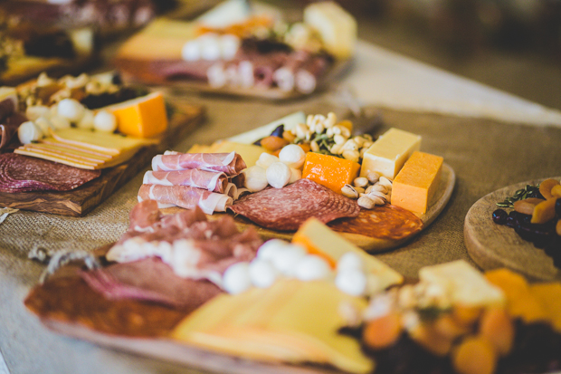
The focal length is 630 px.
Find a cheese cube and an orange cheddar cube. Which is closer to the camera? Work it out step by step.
Cheese cube: pixel (340, 247), depth ≈ 51.8 cm
Orange cheddar cube: pixel (417, 182), depth ≈ 61.5 cm
Comparison: 51.8 < 61.5
Closer to the camera: cheese cube
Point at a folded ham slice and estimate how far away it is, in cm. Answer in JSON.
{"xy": [200, 162], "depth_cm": 63.9}
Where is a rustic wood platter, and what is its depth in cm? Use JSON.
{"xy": [363, 239], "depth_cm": 58.1}
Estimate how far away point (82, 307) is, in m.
0.495
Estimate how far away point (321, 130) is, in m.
0.699
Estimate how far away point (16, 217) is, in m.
0.643
